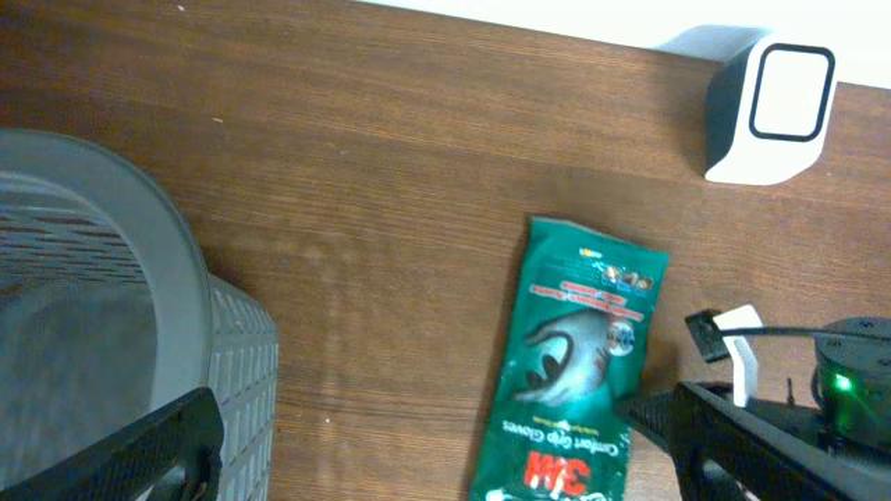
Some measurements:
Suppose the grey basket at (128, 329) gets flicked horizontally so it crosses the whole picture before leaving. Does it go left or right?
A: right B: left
A
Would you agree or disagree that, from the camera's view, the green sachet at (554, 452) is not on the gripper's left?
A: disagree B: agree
B
